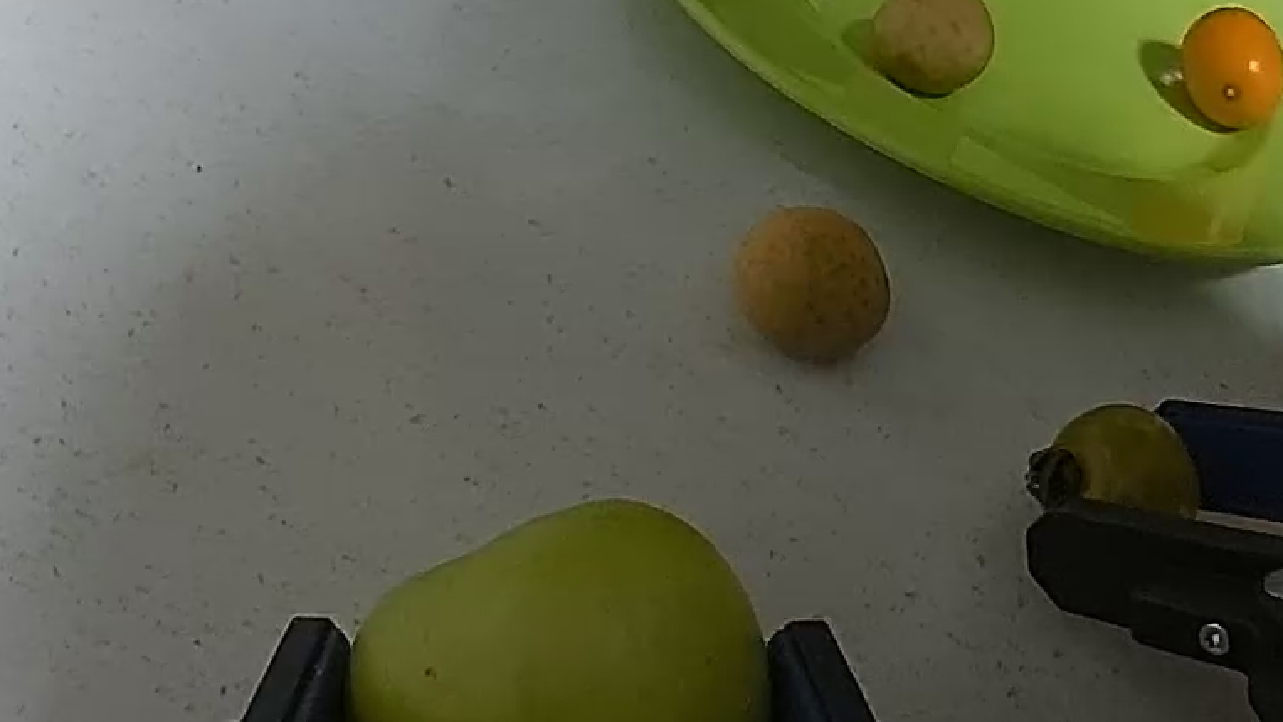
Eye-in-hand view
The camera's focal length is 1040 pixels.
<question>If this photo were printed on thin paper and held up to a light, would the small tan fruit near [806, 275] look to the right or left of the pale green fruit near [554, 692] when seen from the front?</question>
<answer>Right.</answer>
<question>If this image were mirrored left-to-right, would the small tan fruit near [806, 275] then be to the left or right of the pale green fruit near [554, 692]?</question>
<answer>Left.</answer>
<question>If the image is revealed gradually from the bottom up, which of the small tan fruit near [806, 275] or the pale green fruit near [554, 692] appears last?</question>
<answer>The small tan fruit.</answer>
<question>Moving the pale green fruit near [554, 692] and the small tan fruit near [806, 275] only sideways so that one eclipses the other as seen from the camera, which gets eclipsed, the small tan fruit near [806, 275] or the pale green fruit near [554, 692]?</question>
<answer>The small tan fruit.</answer>
